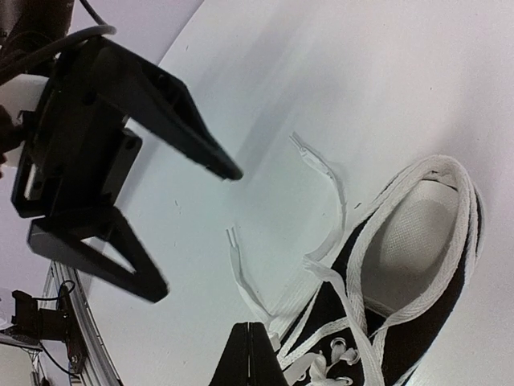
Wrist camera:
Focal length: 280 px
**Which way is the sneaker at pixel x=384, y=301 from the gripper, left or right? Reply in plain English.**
To grasp the sneaker at pixel x=384, y=301, the jaws have to slide right.

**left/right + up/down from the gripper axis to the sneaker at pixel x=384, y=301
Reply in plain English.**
The in-plane displacement from the gripper axis to the sneaker at pixel x=384, y=301 amounts to 7.9 cm right and 3.1 cm down.

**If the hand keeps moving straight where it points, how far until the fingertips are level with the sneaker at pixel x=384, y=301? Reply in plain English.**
The fingertips would draw level with the sneaker at pixel x=384, y=301 after a forward move of 3.7 cm.

